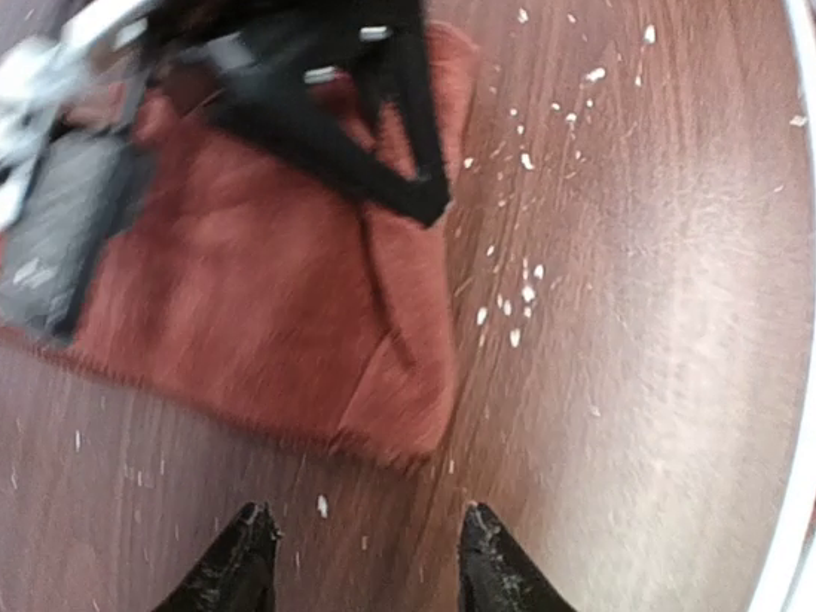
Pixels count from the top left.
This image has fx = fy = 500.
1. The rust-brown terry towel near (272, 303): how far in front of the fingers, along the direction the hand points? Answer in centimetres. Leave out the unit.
10.0
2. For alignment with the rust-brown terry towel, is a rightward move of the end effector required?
Nope
